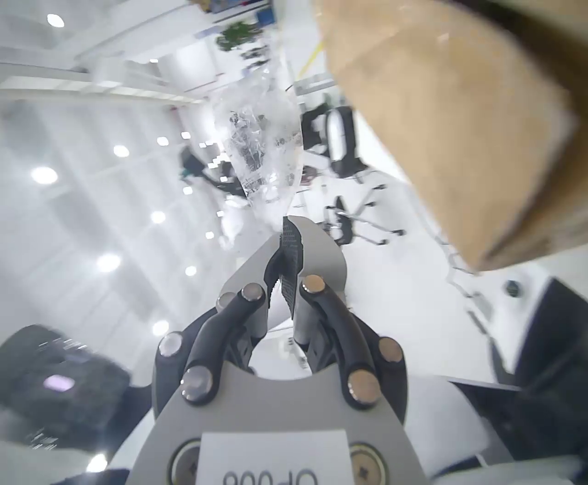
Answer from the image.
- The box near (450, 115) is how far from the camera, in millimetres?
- Approximately 97 mm
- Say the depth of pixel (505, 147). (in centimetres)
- Approximately 7.5 cm
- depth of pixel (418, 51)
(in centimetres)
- Approximately 10.1 cm
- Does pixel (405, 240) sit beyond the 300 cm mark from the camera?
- No
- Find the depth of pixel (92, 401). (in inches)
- Approximately 12.8 in
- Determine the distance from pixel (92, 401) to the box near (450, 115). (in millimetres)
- Approximately 556 mm
